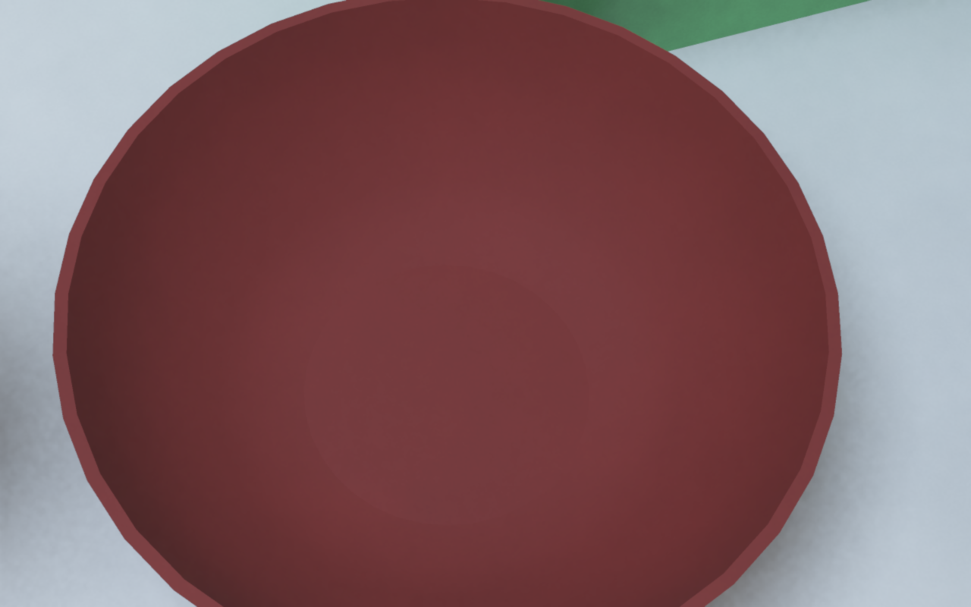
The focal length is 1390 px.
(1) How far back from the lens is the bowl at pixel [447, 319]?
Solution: 37.1 cm.
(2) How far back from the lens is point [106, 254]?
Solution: 32.7 cm.
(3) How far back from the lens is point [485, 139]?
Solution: 37.7 cm.
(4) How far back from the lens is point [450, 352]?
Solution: 36.7 cm.
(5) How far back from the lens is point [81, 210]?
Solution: 32.1 cm.
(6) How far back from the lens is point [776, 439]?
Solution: 31.8 cm.
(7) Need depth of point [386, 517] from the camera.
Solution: 34.4 cm.
